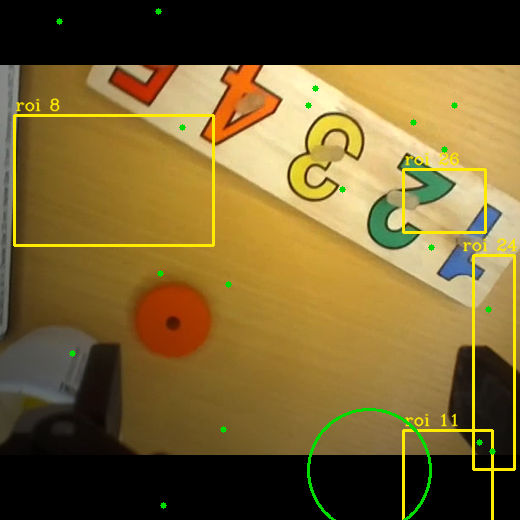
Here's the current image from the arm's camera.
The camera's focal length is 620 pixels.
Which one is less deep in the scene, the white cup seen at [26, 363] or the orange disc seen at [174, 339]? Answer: The white cup.
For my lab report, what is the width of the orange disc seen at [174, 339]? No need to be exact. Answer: About 4 centimeters.
